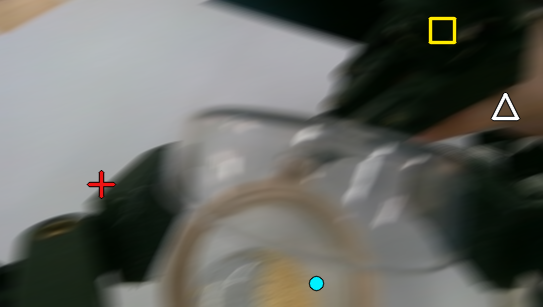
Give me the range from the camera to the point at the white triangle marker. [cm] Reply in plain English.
14.5 cm or so.
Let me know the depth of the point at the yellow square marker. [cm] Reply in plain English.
The point at the yellow square marker sits about 12.1 cm away.
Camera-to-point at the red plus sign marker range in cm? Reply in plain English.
About 21.1 cm.
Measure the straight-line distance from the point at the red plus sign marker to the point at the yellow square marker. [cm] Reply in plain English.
They're about 23.6 cm apart.
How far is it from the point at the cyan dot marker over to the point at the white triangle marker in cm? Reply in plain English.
Around 15.2 cm.
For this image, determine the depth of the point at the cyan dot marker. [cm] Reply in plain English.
Depth: 18.9 cm.
